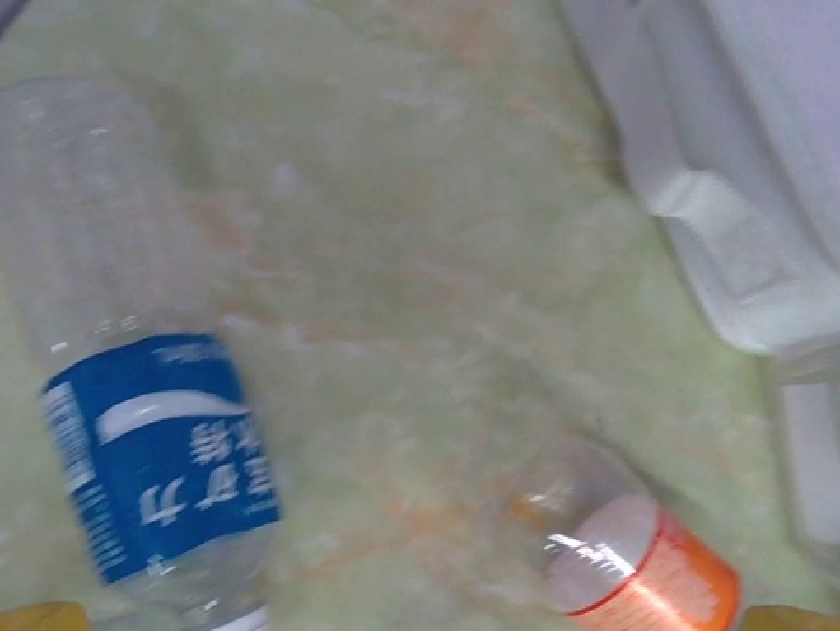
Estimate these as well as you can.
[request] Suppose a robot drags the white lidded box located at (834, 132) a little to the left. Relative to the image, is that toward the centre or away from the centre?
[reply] toward the centre
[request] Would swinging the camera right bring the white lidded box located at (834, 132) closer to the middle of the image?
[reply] yes
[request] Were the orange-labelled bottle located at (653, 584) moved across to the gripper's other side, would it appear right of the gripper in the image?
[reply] no
